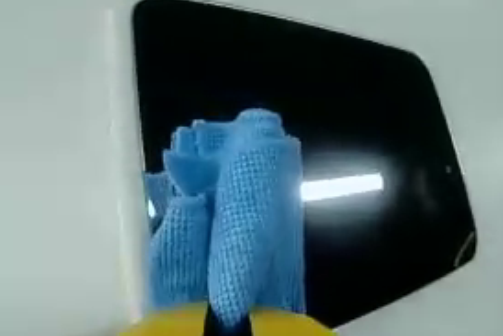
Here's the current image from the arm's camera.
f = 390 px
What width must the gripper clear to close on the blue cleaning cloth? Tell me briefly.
Measured across, the blue cleaning cloth comes to 5.1 cm.
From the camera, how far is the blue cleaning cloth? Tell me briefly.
Along the camera's viewing axis, the blue cleaning cloth is 12.9 cm out.
